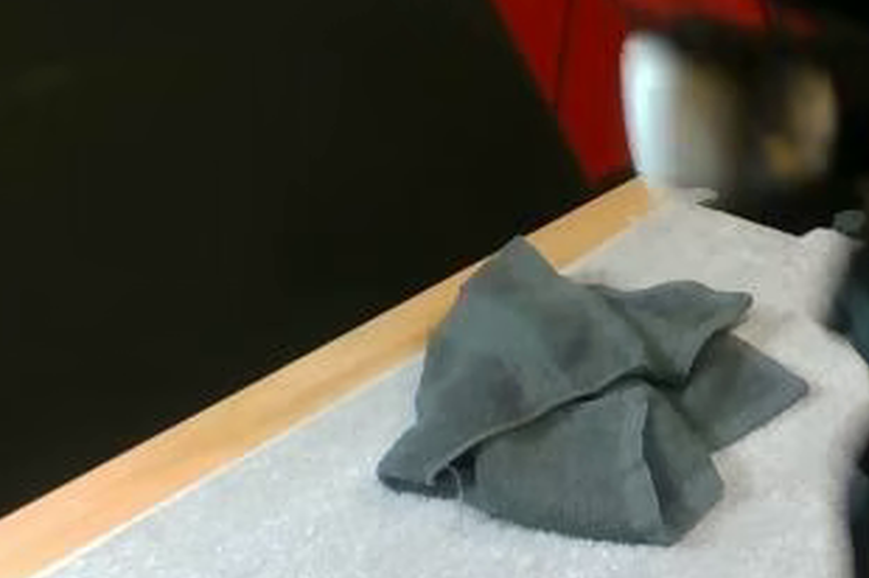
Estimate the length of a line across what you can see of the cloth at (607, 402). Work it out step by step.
Real size ≈ 15.0 cm
Opposite edges: (428, 359), (741, 435)
Apparent size = √((741 − 428)² + (435 − 359)²) = 322 px
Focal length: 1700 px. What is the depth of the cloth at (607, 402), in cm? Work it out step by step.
Depth = focal length × real size / apparent size = 1700 × 15.0 / 322 = 79.2 cm
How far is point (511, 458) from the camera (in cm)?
70.9
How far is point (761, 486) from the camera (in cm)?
71.5
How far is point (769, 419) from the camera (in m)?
0.76
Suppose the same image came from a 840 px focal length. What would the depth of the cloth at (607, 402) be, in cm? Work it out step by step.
Depth = focal length × real size / apparent size = 840 × 15.0 / 322 = 39.1 cm
